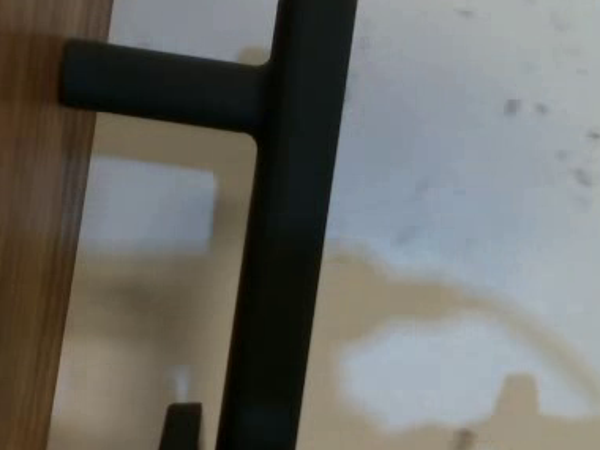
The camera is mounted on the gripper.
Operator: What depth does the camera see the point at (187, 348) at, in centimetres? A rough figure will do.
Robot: 25cm or so.
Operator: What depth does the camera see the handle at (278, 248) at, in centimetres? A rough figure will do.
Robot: 18cm or so.
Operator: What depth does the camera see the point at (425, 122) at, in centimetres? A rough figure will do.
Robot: 26cm or so.
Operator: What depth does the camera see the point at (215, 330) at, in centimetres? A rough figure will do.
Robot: 25cm or so.
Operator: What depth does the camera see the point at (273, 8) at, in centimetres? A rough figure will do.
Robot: 26cm or so.
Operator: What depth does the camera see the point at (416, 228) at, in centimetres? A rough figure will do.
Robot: 26cm or so.
